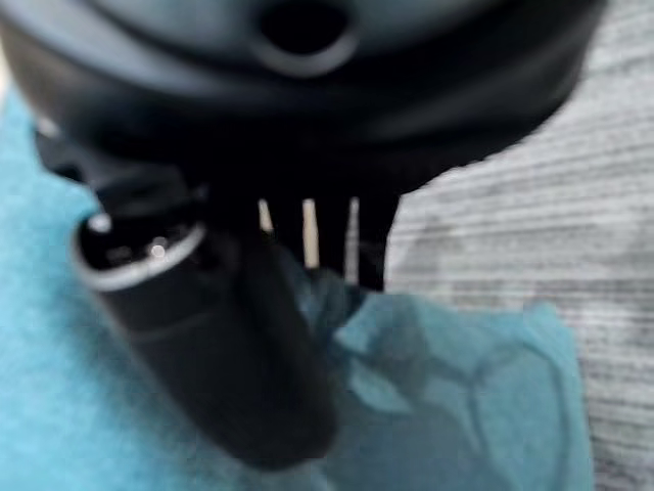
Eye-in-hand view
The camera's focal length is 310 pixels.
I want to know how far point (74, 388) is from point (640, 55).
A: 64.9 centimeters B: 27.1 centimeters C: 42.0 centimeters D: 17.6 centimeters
C
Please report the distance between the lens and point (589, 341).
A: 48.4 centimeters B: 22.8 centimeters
B
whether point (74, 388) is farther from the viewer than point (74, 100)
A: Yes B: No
A
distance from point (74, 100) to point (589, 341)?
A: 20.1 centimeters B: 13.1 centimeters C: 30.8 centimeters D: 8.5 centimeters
C
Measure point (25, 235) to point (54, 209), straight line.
1.1 centimeters.
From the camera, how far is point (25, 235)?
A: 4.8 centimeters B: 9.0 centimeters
B
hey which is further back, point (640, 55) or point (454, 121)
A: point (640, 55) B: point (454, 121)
A
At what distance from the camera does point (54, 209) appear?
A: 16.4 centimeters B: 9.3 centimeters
B
